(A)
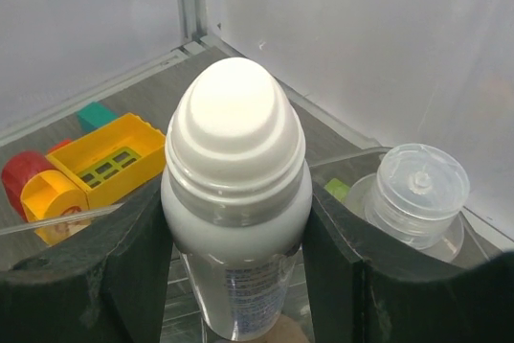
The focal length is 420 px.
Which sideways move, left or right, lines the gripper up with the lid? right
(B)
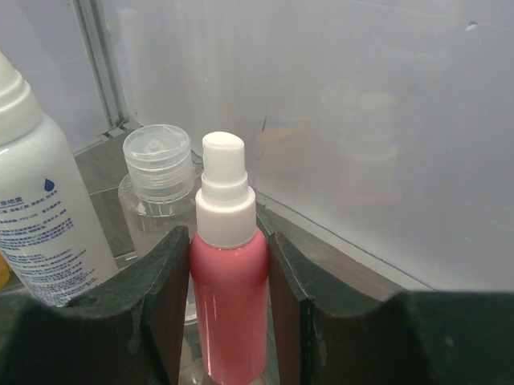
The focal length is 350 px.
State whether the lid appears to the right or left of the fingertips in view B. left
